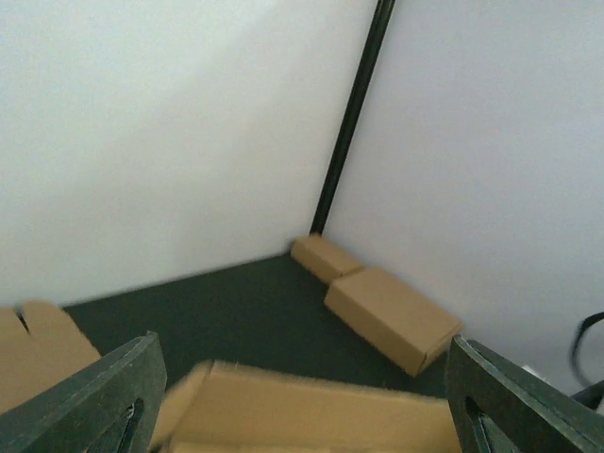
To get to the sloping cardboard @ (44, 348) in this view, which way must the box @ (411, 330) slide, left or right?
Left.
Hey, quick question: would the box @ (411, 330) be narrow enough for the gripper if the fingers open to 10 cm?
No.
